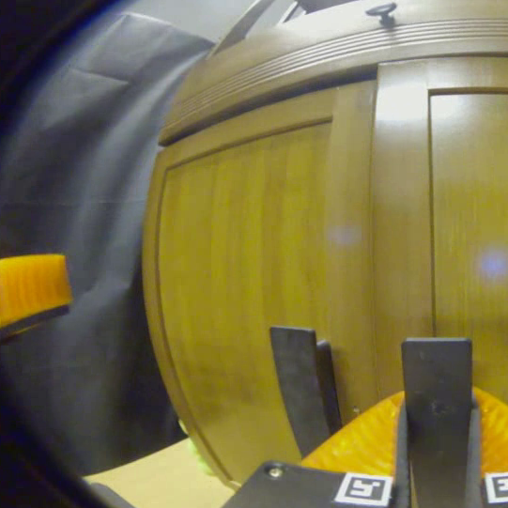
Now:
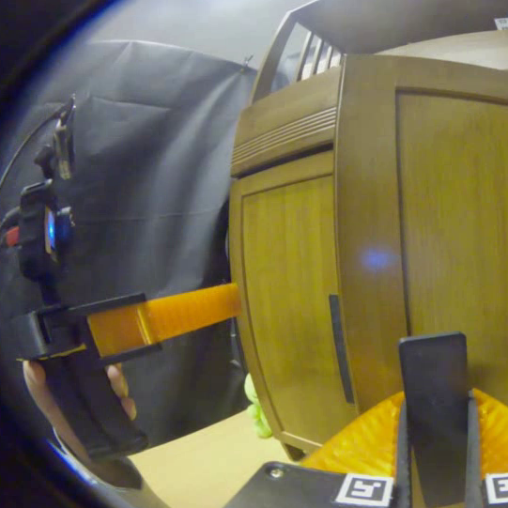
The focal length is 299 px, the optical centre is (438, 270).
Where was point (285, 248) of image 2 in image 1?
[209, 241]
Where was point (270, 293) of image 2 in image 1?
[189, 308]
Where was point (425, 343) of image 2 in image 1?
moved
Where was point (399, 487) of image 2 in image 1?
on the gripper
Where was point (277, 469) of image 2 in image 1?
on the gripper
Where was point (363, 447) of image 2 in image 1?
on the gripper
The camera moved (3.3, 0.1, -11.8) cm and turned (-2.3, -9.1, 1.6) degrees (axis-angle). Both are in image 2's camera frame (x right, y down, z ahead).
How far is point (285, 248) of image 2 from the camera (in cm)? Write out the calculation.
In image 1: (209, 241)
Lens distortion: too large to triangulate
Estimated depth ≈ 33.0 cm
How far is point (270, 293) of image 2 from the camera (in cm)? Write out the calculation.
In image 1: (189, 308)
Lens distortion: too large to triangulate
Estimated depth ≈ 34.3 cm
